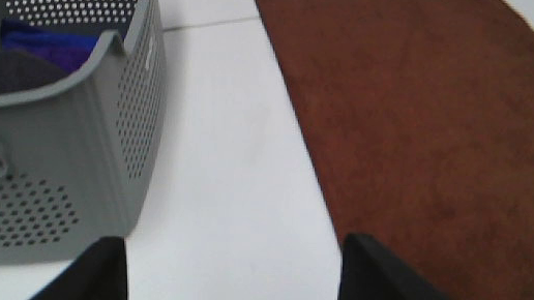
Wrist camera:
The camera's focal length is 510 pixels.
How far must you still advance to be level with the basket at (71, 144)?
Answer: 23.6 cm
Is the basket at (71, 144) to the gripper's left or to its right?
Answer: left
